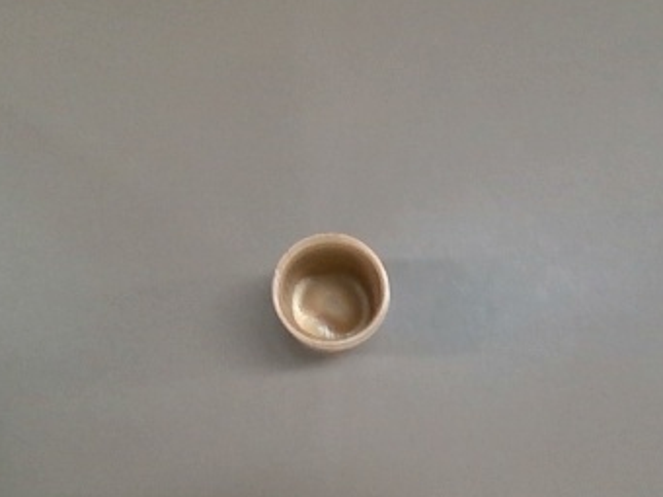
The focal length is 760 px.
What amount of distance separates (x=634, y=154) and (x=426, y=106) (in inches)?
7.56

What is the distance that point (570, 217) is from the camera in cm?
65.6

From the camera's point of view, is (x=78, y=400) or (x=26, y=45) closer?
(x=78, y=400)

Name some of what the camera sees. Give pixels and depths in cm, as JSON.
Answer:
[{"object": "orange-brown cup", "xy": [332, 293], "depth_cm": 64.4}]

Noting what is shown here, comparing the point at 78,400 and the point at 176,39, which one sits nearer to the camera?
the point at 78,400

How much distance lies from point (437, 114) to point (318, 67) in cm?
11.1

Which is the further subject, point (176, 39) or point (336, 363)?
point (176, 39)

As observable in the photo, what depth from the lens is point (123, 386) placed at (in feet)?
2.136

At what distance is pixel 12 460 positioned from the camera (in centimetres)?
64.6

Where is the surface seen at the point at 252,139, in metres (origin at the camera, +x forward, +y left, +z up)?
(0.678, 0.066, 0.093)

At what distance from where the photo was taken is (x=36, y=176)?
68.1 centimetres

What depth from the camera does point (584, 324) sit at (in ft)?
2.104

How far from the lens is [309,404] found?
2.107ft

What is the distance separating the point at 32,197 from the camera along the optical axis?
678 mm

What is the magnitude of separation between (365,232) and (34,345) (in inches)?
11.58

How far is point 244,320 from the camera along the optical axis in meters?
0.655

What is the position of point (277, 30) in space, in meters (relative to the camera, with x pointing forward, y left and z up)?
(0.691, 0.044, 0.189)

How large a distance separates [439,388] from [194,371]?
0.210 meters
